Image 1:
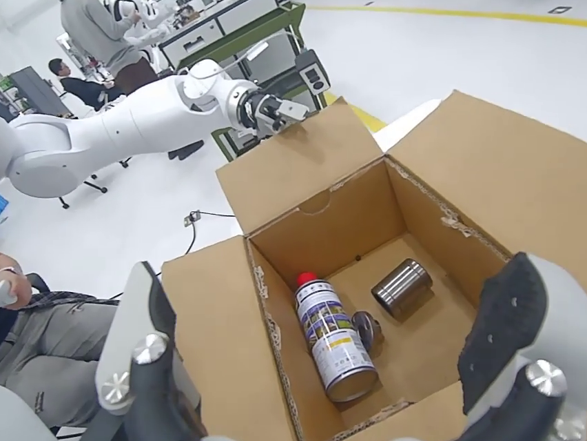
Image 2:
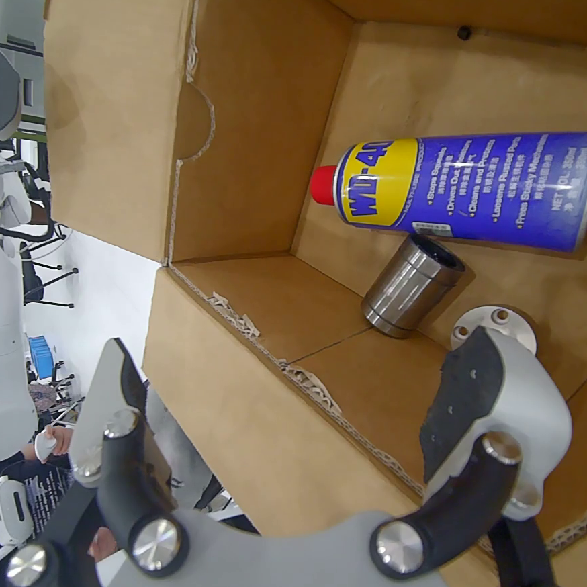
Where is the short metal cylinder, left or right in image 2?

Right

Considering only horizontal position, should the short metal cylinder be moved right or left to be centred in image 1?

Left

